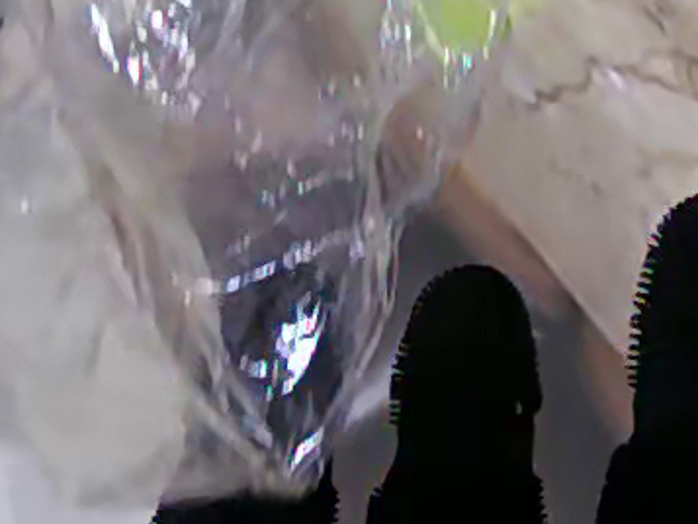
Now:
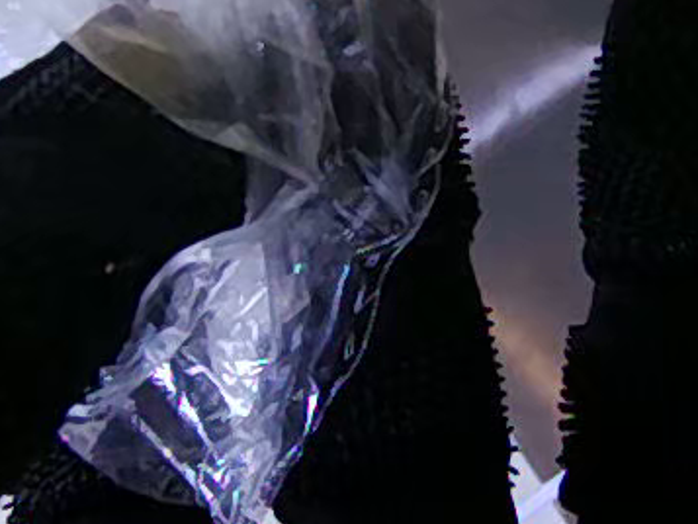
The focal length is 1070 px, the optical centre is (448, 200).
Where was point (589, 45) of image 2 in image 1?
hidden
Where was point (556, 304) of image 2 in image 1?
out of view
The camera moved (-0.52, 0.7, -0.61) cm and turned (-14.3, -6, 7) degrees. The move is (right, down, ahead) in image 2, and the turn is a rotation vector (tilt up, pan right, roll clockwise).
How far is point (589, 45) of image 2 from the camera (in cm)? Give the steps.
In image 1: hidden, so can't triangulate
Depth by eye ≈ 59.9 cm
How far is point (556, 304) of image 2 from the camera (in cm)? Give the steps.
In image 1: out of view, so can't triangulate
Depth by eye ≈ 54.4 cm
